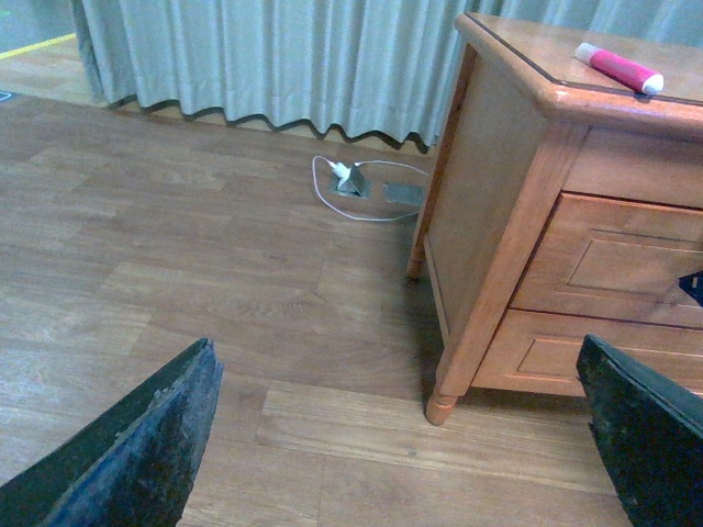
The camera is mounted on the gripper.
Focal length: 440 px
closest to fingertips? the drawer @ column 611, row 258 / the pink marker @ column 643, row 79 the pink marker
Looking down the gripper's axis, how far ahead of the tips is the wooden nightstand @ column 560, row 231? about 31.7 cm
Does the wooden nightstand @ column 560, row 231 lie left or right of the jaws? right
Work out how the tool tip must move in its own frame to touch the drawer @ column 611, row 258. right 26.4 cm, down 15.2 cm, forward 32.3 cm
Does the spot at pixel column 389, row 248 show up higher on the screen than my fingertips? yes
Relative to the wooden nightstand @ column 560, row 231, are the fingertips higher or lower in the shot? lower
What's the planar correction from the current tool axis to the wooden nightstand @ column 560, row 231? right 20.0 cm, down 11.8 cm
